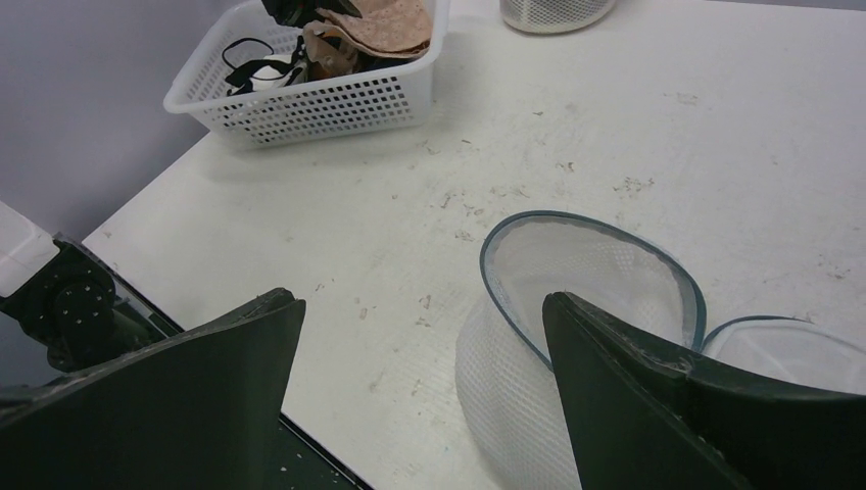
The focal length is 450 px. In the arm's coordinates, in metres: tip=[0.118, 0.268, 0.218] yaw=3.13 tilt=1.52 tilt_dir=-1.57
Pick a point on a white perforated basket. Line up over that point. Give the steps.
White perforated basket: at (371, 101)
Where the gripper would land: (489, 431)
Gap right in the image ≈ -0.105 m
Gap up in the image ≈ 0.360 m
Image right, in the arm's axes = (cos(yaw), sin(yaw)) = (cos(3.13), sin(3.13)) = (-1.000, 0.012)
Image up, in the arm's axes = (-sin(yaw), cos(yaw)) = (-0.012, -1.000)
Move = gap right × image right + gap up × image up = -0.105 × (-1.000, 0.012) + 0.360 × (-0.012, -1.000) = (0.101, -0.361) m
Target = tip + move = (0.118, 0.268) + (0.101, -0.361) = (0.219, -0.093) m
Distance to move = √(0.101² + (-0.361)²) = 0.375 m
Already lined up (within 0.02 m)? 0.375 ≥ 0.02, so no
